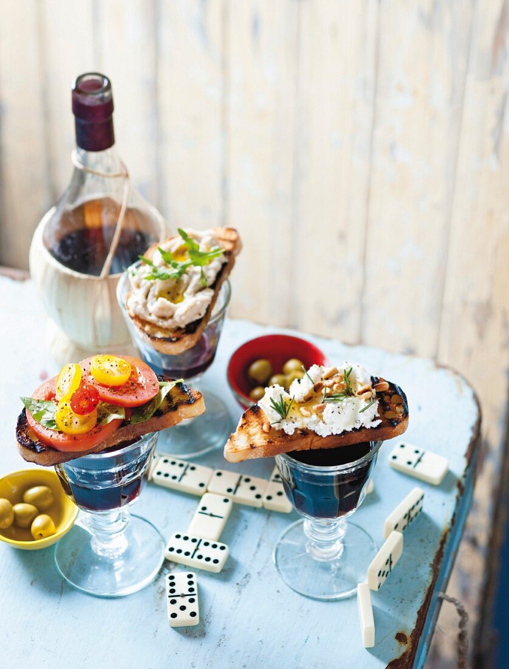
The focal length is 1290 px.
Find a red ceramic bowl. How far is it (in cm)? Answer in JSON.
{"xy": [272, 354], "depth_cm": 111.3}
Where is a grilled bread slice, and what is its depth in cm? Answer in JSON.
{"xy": [126, 433], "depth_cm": 89.3}
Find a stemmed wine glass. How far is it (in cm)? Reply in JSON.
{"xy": [189, 370], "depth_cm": 104.9}
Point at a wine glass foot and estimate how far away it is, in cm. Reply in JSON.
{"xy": [111, 566], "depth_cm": 96.5}
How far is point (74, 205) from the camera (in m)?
1.101
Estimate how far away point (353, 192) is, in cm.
137.7
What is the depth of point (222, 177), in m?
1.442
